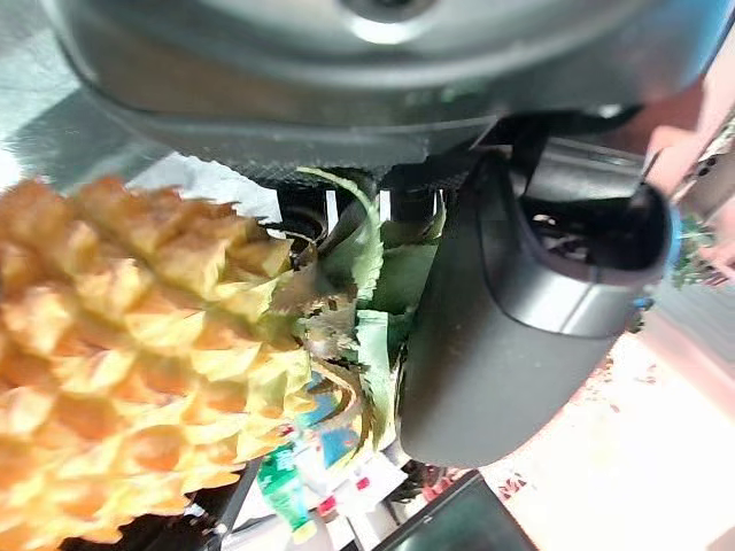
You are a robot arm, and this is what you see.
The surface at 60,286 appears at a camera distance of 8.5 cm.
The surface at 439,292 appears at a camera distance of 6.4 cm.
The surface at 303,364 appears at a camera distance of 10.0 cm.
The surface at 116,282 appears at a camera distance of 8.8 cm.
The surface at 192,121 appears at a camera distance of 5.1 cm.
